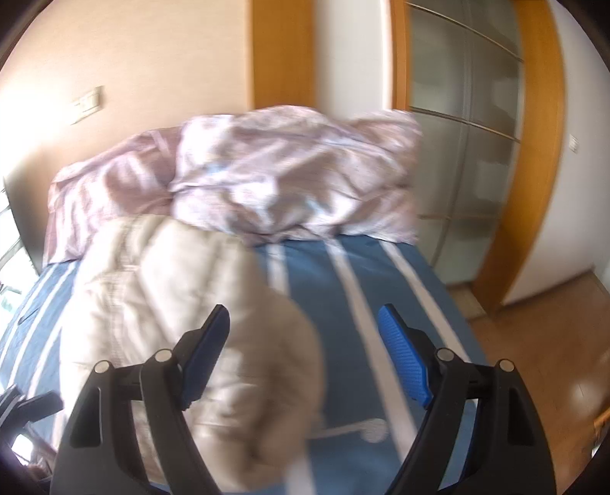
### What is the depth value of the point at (390, 152)? Write numbers in words.
fifty centimetres

### Tell me the distance between the point at (390, 152) and the point at (504, 259). Write numbers in words.
one hundred fifteen centimetres

### How far from the point at (500, 213) is the point at (422, 178)? Write numbers in words.
sixty-seven centimetres

### How far does the point at (231, 59) lie from the point of view of this shot? Write numbers in words.
forty-four centimetres

### Using depth, how far is the point at (276, 114) from the point at (231, 59)? Write numbers in words.
twenty-four centimetres

### Say which is nearer to the lens: the point at (276, 114) or the point at (500, 213).
the point at (276, 114)

### Compute the depth of the point at (422, 178) in camera coordinates. Write numbers in words.
ninety-five centimetres

### Depth of the point at (504, 259) from the viewer? Write numbers in words.
one hundred two centimetres

